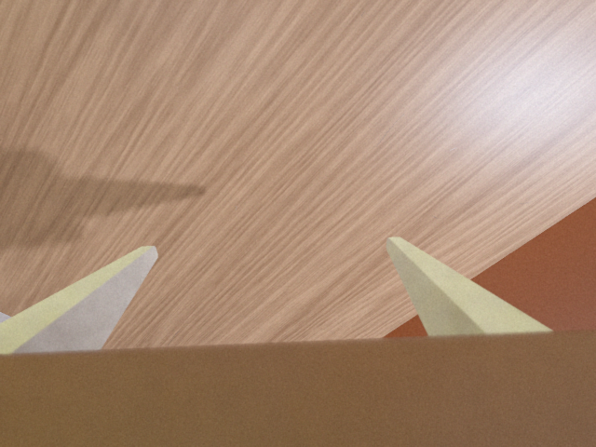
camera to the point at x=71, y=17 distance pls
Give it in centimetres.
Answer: approx. 14.7 centimetres
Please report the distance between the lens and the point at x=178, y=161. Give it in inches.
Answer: approx. 7.4 inches
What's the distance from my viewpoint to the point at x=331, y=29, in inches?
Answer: approx. 6.1 inches
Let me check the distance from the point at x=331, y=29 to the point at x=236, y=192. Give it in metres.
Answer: approx. 0.123 metres
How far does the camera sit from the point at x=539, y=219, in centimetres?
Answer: approx. 22.1 centimetres
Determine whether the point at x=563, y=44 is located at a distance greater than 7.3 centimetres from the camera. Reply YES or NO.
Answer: YES
